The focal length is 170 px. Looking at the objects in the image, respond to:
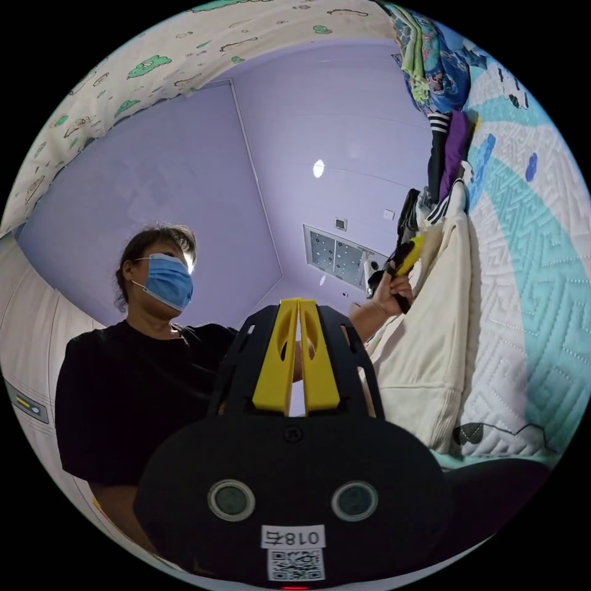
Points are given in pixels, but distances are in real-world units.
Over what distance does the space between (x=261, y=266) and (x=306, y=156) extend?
7.609 feet

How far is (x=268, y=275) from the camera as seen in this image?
3.832 meters

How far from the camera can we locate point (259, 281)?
3728 millimetres

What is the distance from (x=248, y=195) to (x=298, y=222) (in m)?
0.922

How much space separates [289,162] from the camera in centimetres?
172.3

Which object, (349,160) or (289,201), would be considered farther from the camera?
(289,201)

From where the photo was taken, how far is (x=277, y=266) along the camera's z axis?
387.9 cm

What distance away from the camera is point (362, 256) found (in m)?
2.263

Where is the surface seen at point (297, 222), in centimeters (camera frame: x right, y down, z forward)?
(4.4, -121.6, 253.9)

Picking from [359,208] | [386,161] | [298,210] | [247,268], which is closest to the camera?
[386,161]

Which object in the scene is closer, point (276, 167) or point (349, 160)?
point (349, 160)

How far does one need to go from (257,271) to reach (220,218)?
139.5 centimetres

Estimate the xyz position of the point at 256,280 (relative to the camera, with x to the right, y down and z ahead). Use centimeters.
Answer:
(-80.3, -44.5, 363.7)

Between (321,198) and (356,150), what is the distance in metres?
0.772

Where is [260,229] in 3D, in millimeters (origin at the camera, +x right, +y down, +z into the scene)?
(-620, -1297, 2989)

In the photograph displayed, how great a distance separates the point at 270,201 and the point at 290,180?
2.147ft

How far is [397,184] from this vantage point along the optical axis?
1.216 meters

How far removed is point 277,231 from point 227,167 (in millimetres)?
1403

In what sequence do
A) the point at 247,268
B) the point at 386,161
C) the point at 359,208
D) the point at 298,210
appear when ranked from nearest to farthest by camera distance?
1. the point at 386,161
2. the point at 359,208
3. the point at 298,210
4. the point at 247,268

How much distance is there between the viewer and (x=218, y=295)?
3036 mm

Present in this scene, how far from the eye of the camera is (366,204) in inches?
63.25

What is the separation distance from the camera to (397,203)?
4.489ft

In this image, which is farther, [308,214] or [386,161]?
[308,214]
